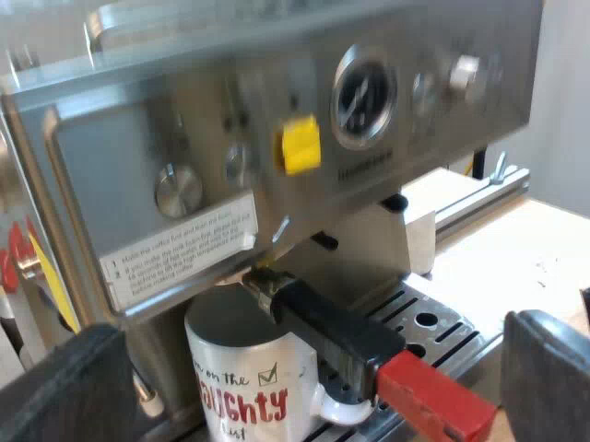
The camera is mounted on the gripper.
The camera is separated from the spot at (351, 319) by 26.0cm.
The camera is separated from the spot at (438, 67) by 30.2cm.
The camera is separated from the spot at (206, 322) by 34.5cm.
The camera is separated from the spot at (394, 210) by 41.0cm.
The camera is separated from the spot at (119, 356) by 11.4cm.
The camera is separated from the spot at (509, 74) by 34.6cm.
